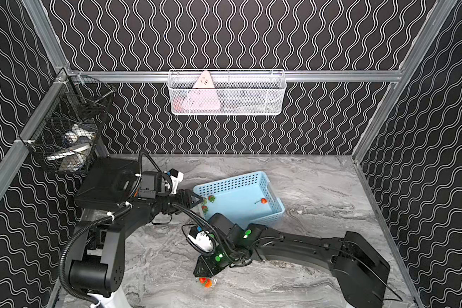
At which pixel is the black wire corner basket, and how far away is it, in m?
(71, 117), 1.025 m
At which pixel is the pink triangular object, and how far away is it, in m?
(203, 95), 0.874 m
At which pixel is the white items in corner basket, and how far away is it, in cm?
(78, 141), 88.2 cm
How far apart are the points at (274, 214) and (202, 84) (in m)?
0.515
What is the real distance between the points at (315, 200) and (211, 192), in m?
0.425
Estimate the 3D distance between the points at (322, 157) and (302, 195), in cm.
25.3
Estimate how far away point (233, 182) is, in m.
1.056
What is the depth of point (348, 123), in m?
1.129
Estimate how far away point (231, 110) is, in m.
0.923
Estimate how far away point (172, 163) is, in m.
1.208
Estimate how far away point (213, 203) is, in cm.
104.2
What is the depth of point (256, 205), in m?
1.058
